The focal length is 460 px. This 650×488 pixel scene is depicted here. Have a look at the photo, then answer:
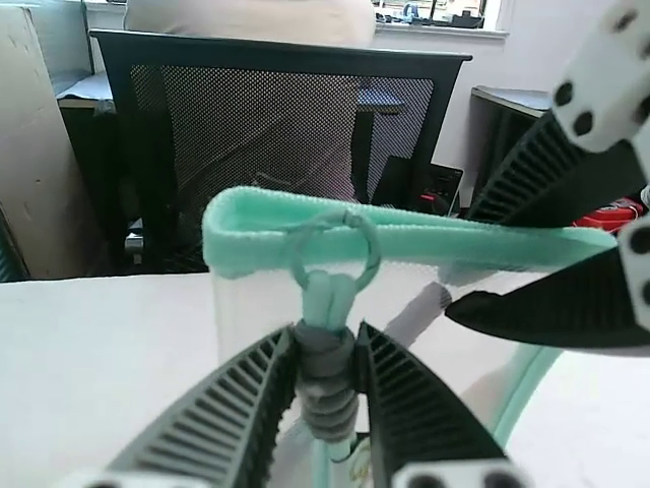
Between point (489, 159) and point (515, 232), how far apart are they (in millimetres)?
2212

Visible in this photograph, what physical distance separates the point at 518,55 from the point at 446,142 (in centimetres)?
52.7

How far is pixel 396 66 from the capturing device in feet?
2.10

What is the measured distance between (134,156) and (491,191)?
1.968 feet

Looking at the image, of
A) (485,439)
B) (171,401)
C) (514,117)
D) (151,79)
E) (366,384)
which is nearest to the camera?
(485,439)

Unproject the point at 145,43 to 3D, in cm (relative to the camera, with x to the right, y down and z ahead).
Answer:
(-22.0, -24.6, 56.2)

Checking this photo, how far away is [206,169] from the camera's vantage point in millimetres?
689

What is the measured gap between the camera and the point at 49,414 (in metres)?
0.32

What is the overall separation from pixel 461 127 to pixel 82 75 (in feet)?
5.57

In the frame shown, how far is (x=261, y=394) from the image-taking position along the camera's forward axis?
0.10 metres

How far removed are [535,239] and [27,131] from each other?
47.97 inches

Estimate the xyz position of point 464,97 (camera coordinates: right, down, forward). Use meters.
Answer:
(0.682, -0.730, 2.266)

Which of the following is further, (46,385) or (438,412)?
(46,385)

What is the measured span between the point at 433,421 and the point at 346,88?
2.038 feet

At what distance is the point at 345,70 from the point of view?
0.63 meters

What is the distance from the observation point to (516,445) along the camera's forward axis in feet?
1.03

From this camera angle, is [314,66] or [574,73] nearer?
[574,73]

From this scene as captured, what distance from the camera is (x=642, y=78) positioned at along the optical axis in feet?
0.33

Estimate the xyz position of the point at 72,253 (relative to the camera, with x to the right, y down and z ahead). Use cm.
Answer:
(-65.8, 2.2, 119.5)

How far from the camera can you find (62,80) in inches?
59.13

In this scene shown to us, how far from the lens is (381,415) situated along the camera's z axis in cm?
9.5

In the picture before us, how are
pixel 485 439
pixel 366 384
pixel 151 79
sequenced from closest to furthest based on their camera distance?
pixel 485 439 → pixel 366 384 → pixel 151 79
